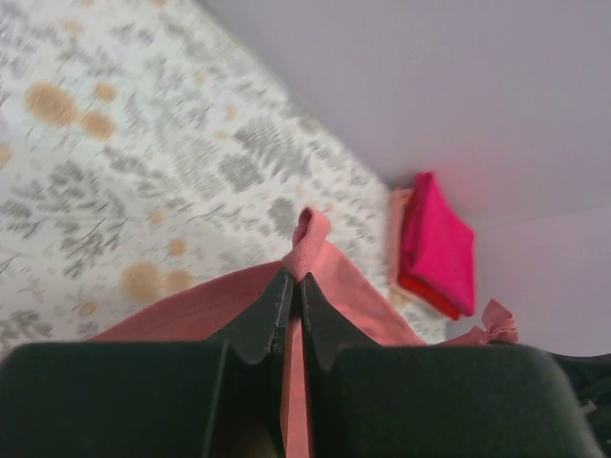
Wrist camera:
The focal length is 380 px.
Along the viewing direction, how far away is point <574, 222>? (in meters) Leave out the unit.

0.816

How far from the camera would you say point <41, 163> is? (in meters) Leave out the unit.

0.320

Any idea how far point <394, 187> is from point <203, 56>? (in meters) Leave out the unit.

0.485

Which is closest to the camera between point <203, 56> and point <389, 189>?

point <203, 56>

